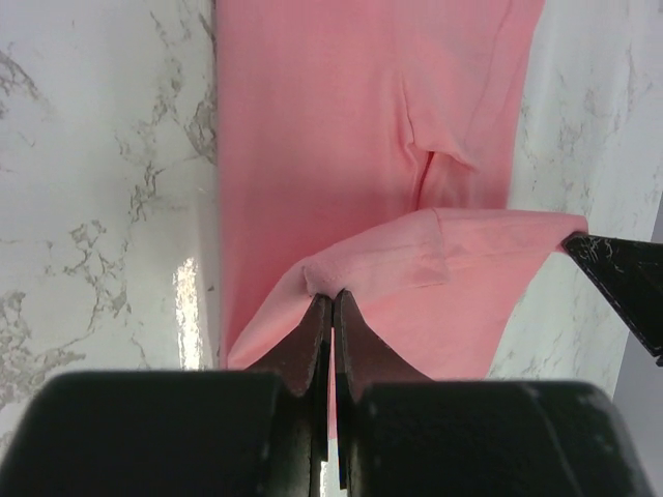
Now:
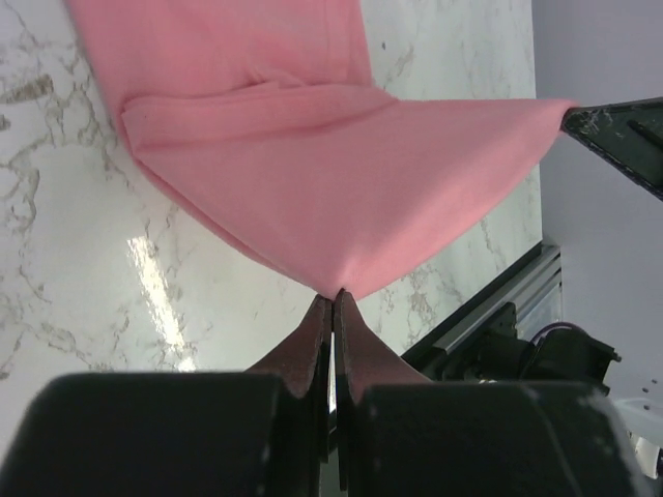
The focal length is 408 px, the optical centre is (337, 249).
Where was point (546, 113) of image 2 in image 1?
moved
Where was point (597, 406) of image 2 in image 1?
on the gripper
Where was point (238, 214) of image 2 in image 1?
out of view
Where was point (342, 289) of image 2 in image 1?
on the gripper
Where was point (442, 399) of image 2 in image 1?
on the gripper
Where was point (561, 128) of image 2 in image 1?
moved
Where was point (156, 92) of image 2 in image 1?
hidden
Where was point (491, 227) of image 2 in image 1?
hidden
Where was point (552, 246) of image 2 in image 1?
hidden
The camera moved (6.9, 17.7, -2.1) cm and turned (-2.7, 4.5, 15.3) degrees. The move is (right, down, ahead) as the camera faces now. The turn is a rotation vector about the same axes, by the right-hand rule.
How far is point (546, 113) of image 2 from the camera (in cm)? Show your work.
Same point in image 1: it moved, so can't triangulate
Depth by eye ≈ 24.8 cm
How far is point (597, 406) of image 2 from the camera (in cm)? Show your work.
Same point in image 1: it moves with the camera, so can't triangulate
Depth by eye ≈ 3.2 cm
